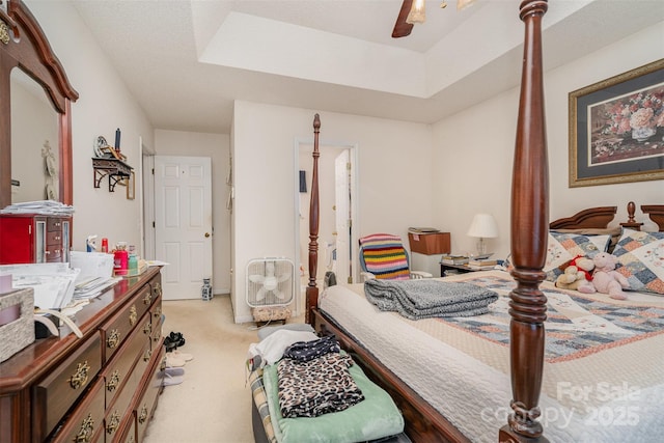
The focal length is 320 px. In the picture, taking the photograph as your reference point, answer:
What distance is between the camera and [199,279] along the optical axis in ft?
15.6

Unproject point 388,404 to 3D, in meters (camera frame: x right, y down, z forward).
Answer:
(0.21, 0.69, 1.20)

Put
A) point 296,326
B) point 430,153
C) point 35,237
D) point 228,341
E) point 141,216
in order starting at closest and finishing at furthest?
1. point 35,237
2. point 296,326
3. point 228,341
4. point 141,216
5. point 430,153

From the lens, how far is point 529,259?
74 centimetres

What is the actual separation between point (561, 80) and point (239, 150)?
3.20m

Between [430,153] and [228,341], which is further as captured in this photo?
[430,153]

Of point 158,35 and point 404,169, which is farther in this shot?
point 404,169

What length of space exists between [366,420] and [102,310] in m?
0.98

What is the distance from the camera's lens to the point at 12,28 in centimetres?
124

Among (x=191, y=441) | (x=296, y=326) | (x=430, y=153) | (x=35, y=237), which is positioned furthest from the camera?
(x=430, y=153)

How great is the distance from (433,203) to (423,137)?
923 millimetres

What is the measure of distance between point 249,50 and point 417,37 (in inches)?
64.4

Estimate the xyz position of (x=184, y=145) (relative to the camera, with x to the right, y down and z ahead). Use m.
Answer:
(-2.23, -1.14, 4.80)

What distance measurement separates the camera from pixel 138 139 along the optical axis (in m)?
3.54

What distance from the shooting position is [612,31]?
2314mm

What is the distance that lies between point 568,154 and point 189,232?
468 cm

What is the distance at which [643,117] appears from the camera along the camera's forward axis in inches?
90.3

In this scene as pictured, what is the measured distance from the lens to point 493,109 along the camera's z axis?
3.46 m

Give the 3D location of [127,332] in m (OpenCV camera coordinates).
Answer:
(-0.87, 0.47, 1.35)

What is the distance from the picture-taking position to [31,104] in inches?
54.8

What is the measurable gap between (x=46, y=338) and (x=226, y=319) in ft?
10.3

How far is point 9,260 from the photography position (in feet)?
3.33

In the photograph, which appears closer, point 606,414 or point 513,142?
point 606,414
